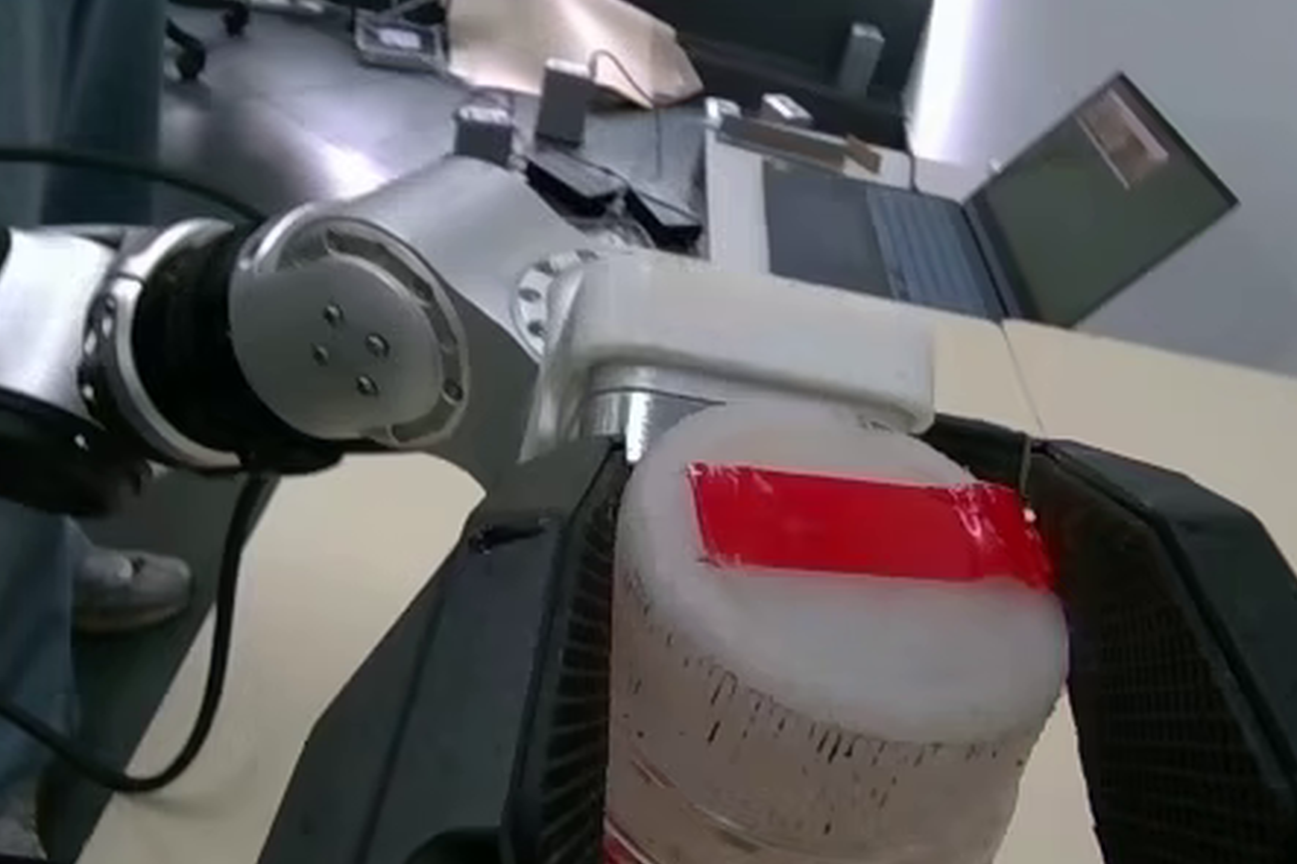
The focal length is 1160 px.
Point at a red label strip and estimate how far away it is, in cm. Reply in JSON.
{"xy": [768, 519], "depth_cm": 9.1}
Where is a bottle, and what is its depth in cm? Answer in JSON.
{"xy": [838, 672], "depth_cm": 8.2}
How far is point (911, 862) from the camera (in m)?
0.089
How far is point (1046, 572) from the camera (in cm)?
9.3
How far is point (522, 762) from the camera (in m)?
0.063
